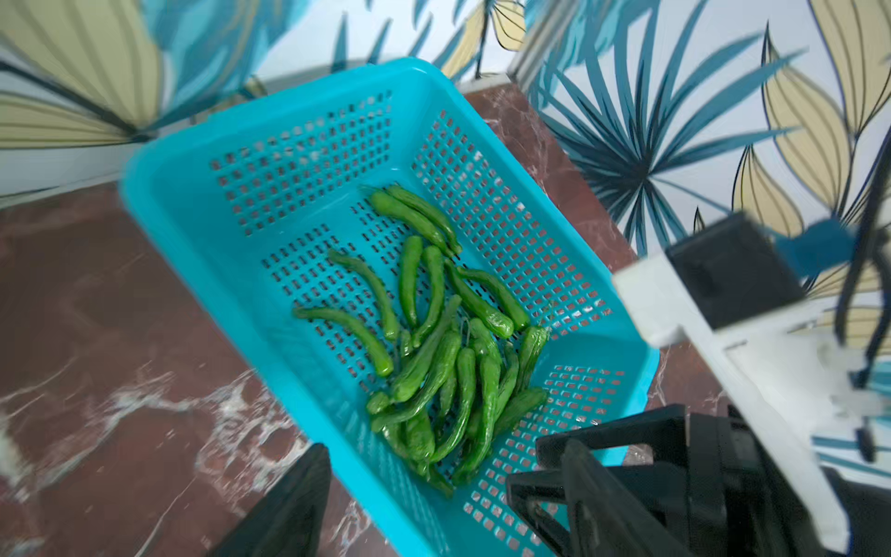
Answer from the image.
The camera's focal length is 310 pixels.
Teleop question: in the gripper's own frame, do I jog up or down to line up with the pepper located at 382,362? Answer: Move down.
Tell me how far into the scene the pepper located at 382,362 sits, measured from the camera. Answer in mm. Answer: Approximately 279 millimeters.
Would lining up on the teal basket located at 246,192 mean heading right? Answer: No
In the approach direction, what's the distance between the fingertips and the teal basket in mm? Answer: Something like 187 millimeters.
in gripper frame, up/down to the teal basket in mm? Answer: Target offset 33 millimeters up.
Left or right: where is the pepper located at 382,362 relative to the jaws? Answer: I'd say left.
